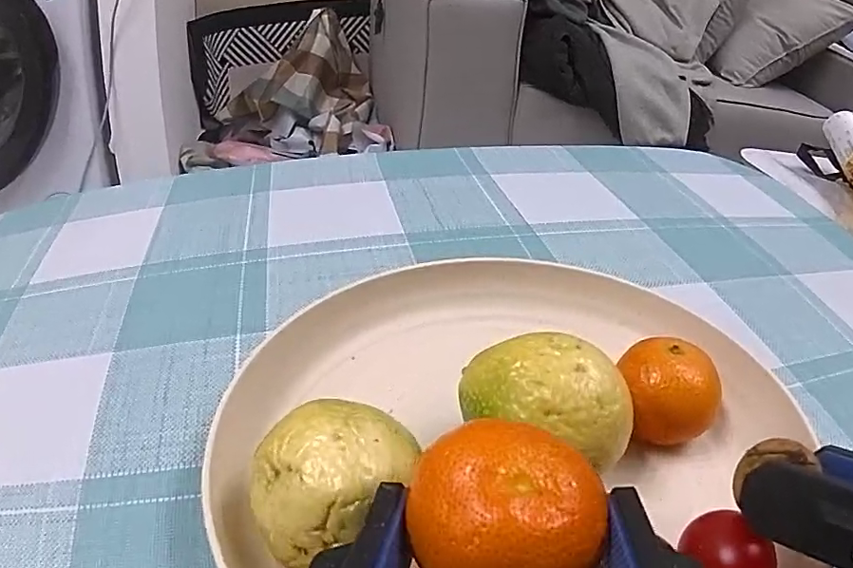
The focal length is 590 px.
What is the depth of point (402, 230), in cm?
31.8
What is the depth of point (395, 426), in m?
0.145
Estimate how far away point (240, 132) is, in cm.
140.0
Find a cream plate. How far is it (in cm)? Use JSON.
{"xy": [388, 342], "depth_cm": 22.6}
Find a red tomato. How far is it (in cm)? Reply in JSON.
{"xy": [736, 557], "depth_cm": 14.0}
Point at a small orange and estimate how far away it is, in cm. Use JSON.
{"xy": [503, 505], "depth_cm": 9.9}
